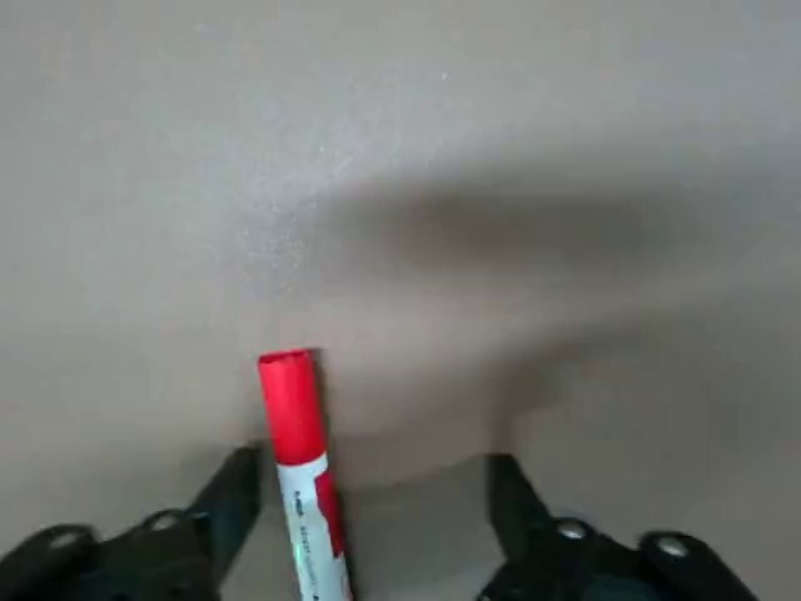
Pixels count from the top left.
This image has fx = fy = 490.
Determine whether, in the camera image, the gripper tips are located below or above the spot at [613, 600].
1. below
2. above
2. above
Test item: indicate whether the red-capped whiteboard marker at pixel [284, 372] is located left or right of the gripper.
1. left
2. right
1. left
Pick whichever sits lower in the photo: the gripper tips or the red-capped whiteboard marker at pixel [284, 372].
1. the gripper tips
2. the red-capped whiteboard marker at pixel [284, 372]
1. the gripper tips
